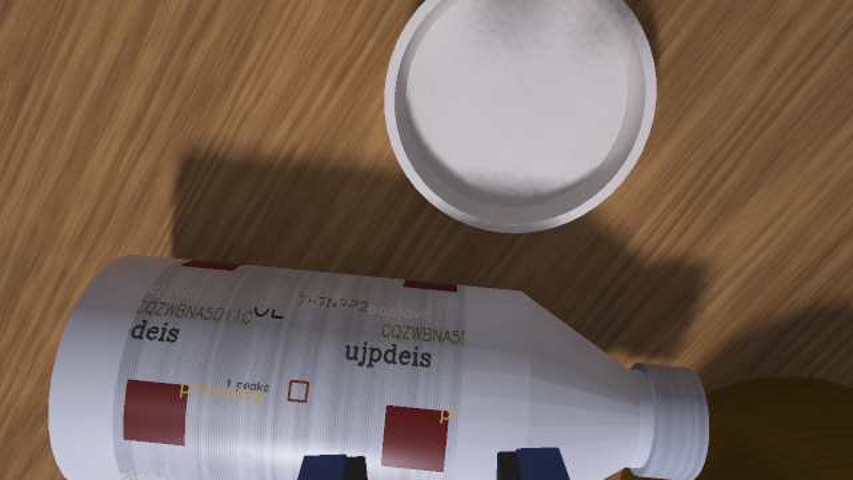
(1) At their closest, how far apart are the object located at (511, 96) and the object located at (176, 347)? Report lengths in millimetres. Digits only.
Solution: 16
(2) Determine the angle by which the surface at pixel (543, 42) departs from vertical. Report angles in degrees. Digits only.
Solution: 90
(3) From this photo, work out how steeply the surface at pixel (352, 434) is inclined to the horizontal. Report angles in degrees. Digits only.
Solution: 15
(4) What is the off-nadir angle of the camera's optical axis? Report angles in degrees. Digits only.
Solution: 19
